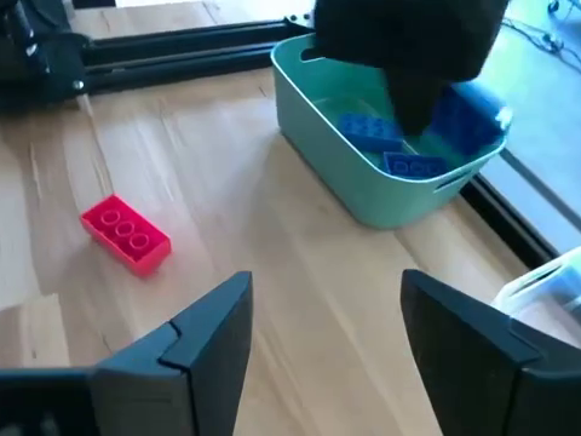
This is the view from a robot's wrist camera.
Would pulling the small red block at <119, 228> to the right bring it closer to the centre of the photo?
yes
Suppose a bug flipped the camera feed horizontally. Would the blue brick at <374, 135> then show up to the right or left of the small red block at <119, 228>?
left
